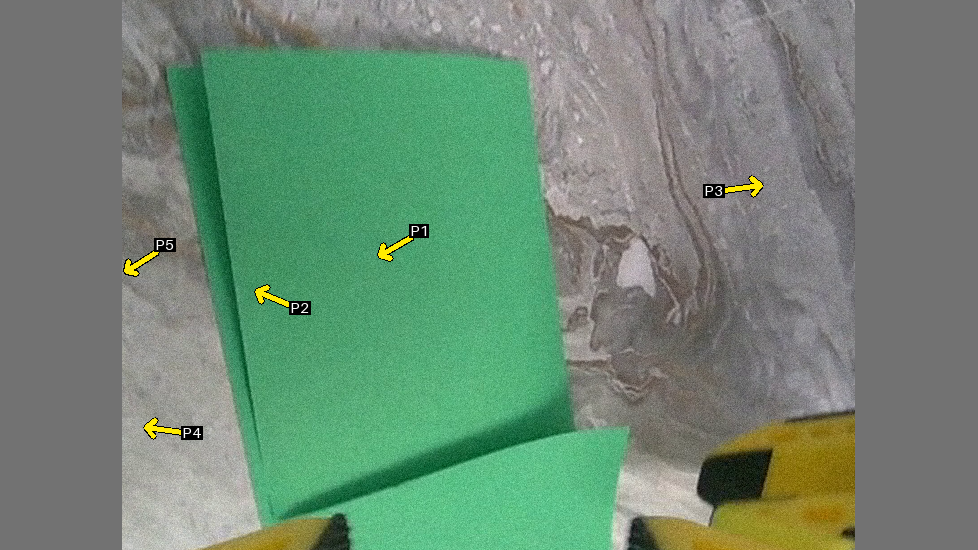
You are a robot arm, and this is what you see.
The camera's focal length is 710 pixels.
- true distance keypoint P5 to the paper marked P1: 6 centimetres.
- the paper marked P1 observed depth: 16 centimetres.
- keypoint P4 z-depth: 13 centimetres.
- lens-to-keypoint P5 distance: 13 centimetres.
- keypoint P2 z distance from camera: 14 centimetres.
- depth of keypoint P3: 29 centimetres.
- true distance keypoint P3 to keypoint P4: 25 centimetres.
